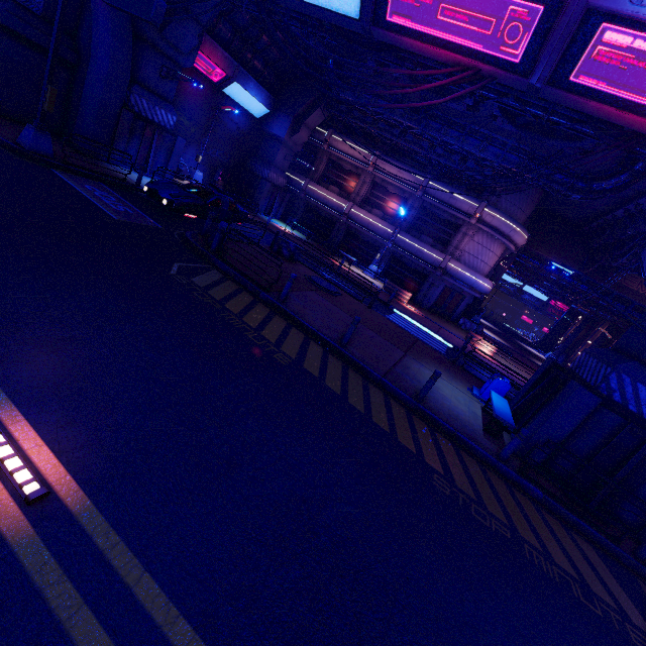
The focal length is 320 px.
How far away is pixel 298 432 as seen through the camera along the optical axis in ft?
19.9

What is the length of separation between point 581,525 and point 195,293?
457 inches

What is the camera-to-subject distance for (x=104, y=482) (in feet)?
12.0

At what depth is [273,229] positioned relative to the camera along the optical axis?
24969 mm

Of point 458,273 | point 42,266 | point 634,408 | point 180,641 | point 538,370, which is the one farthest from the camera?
point 458,273

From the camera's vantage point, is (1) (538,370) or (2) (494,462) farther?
(1) (538,370)

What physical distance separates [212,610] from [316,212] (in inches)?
1253

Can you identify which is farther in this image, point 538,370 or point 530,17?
point 538,370

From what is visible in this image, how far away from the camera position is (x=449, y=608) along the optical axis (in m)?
4.42

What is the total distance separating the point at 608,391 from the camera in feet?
29.9

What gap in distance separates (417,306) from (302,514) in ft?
80.4

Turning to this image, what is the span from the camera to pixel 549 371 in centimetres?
1186

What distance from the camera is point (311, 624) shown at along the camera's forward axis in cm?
345

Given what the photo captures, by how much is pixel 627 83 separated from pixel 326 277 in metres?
14.8

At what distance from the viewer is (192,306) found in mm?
8289

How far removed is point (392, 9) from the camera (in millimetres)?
8672

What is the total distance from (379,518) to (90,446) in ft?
14.0

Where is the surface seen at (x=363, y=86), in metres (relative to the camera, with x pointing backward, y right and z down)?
(-21.20, 2.68, -15.54)

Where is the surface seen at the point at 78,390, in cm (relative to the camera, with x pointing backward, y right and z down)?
(-453, -343, 94)

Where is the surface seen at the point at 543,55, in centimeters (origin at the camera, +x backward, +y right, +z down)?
(-737, 503, -611)

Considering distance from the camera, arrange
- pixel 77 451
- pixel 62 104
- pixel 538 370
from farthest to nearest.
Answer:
pixel 62 104, pixel 538 370, pixel 77 451

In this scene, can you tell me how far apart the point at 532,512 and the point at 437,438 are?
8.46 feet

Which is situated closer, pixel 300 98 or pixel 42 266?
pixel 42 266
